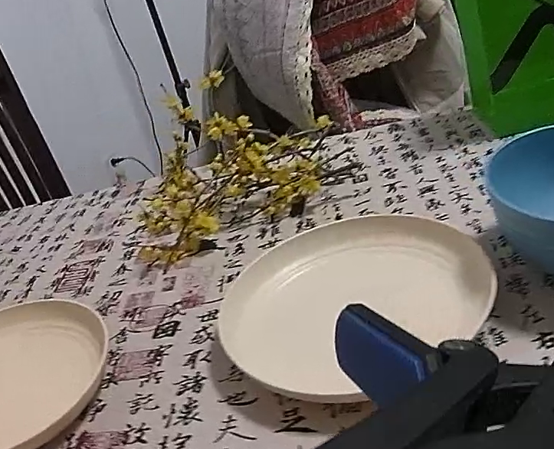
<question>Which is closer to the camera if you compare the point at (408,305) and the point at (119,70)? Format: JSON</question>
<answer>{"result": "point at (408,305)"}</answer>
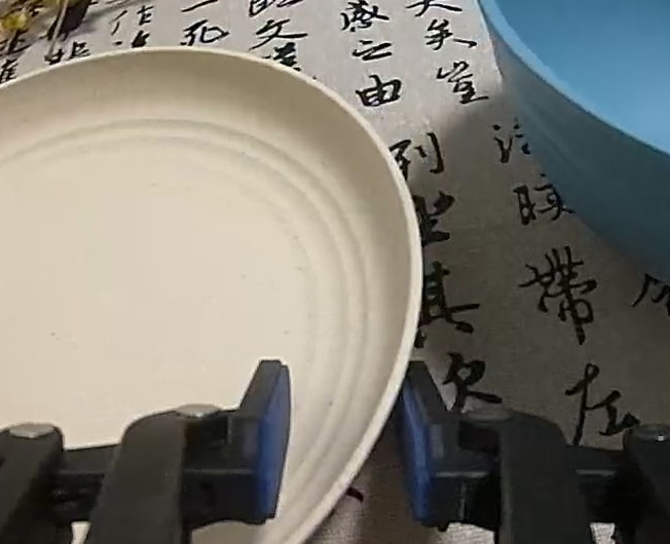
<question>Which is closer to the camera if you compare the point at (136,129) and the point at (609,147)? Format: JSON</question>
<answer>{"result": "point at (609,147)"}</answer>
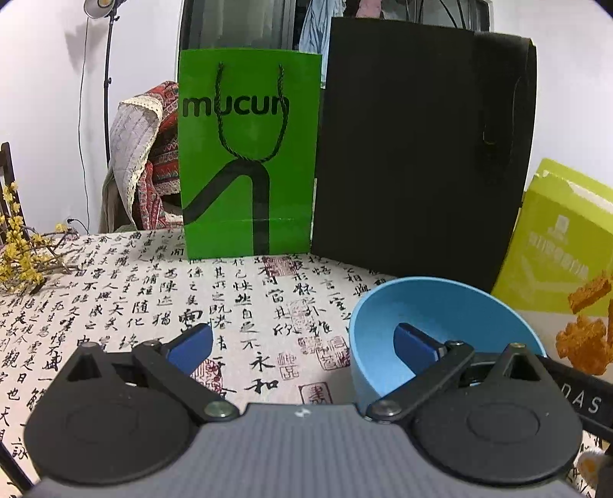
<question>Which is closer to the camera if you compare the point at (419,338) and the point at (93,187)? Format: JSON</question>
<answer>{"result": "point at (419,338)"}</answer>
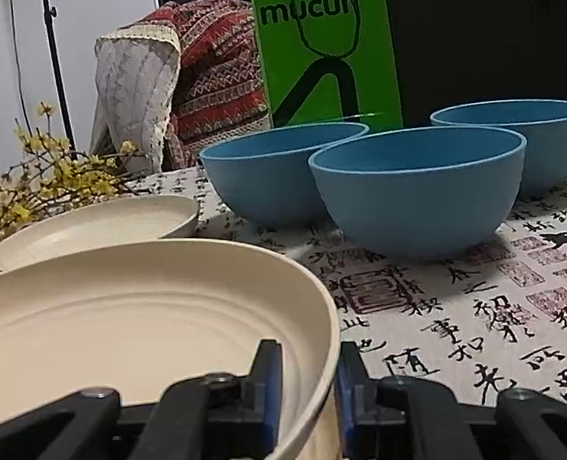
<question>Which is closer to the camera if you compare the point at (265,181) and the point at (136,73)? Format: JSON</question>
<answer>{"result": "point at (265,181)"}</answer>
